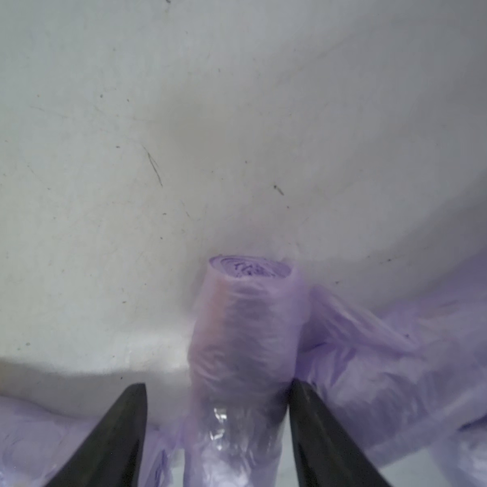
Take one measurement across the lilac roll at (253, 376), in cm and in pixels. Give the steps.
Actual size: about 3.3 cm
Opposite edges: (190, 367), (289, 382)
Size in the image = sqrt((289 - 190)^2 + (382 - 367)^2) = 100 px
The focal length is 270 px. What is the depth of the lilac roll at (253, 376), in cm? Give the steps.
Distance = focal length * actual size / size in the image = 270 * 3.3 / 100 = 8.9 cm
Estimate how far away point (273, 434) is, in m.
0.088
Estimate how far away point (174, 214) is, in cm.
11.4
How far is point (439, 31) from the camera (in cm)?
9.1
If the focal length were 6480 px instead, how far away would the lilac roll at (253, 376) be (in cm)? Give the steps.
Distance = focal length * actual size / size in the image = 6480 * 3.3 / 100 = 213.8 cm
